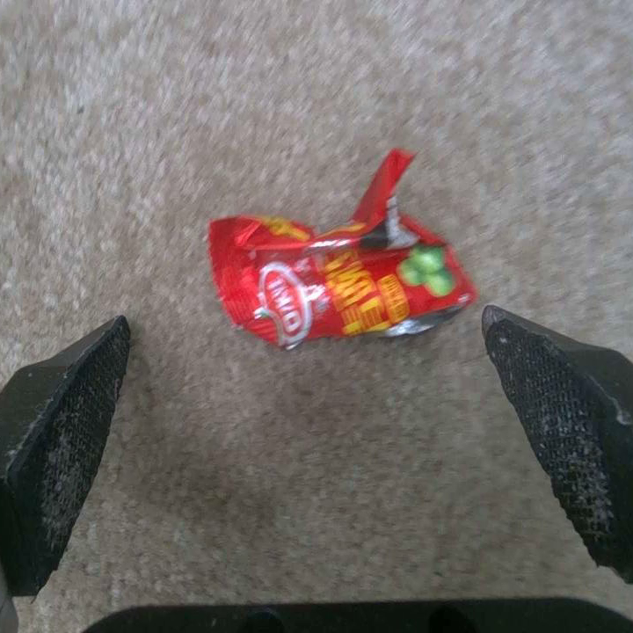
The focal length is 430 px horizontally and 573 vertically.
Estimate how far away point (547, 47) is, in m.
0.16
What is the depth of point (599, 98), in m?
0.16
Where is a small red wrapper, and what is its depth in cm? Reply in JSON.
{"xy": [381, 275], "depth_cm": 12.5}
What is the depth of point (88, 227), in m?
0.13
